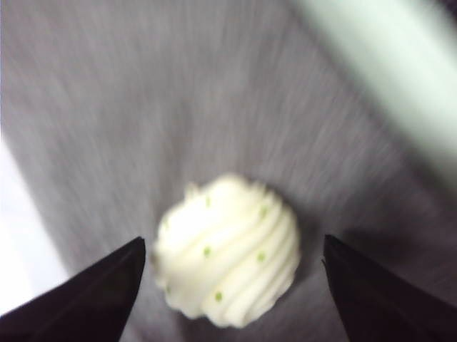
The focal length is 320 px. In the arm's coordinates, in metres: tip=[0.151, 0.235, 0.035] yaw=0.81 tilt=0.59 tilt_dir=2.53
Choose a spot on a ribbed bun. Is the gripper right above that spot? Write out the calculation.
Ribbed bun: pixel (227, 249)
Spot straight below the gripper: (236, 247)
Error right in the image ≈ -0.002 m
Error up in the image ≈ -0.001 m
Image right, in the arm's axes = (cos(yaw), sin(yaw)) = (cos(0.81), sin(0.81)) = (0.689, 0.724)
Image up, in the arm's axes = (-sin(yaw), cos(yaw)) = (-0.724, 0.689)
Move = error right × image right + error up × image up = -0.002 × (0.689, 0.724) + (-0.001) × (-0.724, 0.689) = (-0.001, -0.002) m
New position = tip + move = (0.151, 0.235) + (-0.001, -0.002) = (0.150, 0.233) m
Distance to move = √((-0.001)² + (-0.002)²) = 0.002 m
Lined up (within 0.02 m)? 0.002 < 0.02, so yes
